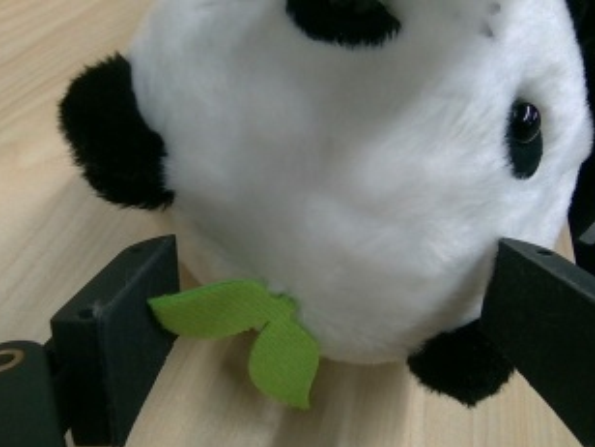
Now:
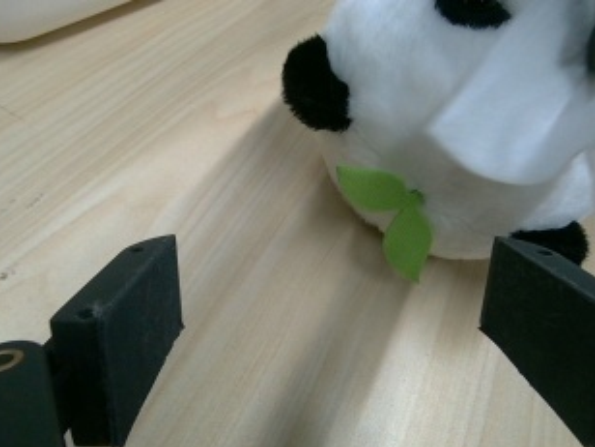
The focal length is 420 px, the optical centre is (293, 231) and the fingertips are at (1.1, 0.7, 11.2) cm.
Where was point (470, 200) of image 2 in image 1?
[365, 311]
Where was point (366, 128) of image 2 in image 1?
[196, 206]
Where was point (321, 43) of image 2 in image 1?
[124, 68]
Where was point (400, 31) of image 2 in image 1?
[234, 50]
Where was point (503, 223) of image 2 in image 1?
[414, 331]
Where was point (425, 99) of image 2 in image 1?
[280, 163]
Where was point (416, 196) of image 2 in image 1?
[286, 302]
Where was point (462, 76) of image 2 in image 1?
[331, 126]
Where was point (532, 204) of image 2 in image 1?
[453, 309]
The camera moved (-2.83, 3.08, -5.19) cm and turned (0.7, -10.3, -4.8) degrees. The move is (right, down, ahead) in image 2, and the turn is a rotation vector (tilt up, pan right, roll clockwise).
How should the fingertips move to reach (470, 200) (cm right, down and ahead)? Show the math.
In image 1: (365, 311)
Lens distortion: small
Corrected for the turn = (365, 311) rotated by (-0.7, 10.3, 4.8) degrees = (439, 330)
Disparity in y = 330 - 200 = 130 px
Pixels from centre = 330 - 231 = 99 px
Depth = (focal length * move down - pixels from centre * move ahead) / disparity = (420 * 3.08 - 99 * (-5.19)) / 130 = (1293.6 - (-513.81)) / 130 = 1807.41 / 130 = 13.9 cm
Right of the camera = (x - centre x) * depth / focal length = (470 - 293) * 13.9 / 420 = 5.9 cm
Down from the camera = (y - centre y) * depth / focal length = (200 - 231) * 13.9 / 420 = -1.0 cm
Offset = (right, down, depth) - fingertips = (5.9, -1.0, 13.9) - (1.1, 0.7, 11.2) = (4.8, -1.7, 2.7) cm
Would the fingertips close on that exact spot? no
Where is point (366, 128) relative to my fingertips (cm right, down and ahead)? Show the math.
In image 1: (196, 206)
Lens distortion: small
Corrected for the turn = (196, 206) rotated by (-0.7, 10.3, 4.8) degrees = (275, 207)
Disparity in x = 275 - 366 = -91 px
Pixels from centre = 275 - 293 = -18 px
Depth = (focal length * move right - pixels from centre * move ahead) / disparity = (420 * (-2.83) - (-18) * (-5.19)) / (-91) = (-1188.6 - 93.42) / (-91) = -1282.02 / (-91) = 14.1 cm
Right of the camera = (x - centre x) * depth / focal length = (366 - 293) * 14.1 / 420 = 2.5 cm
Down from the camera = (y - centre y) * depth / focal length = (128 - 231) * 14.1 / 420 = -3.5 cm
Offset = (right, down, depth) - fingertips = (2.5, -3.5, 14.1) - (1.1, 0.7, 11.2) = (1.4, -4.2, 2.9) cm
Would the fingertips close on that exact spot? no
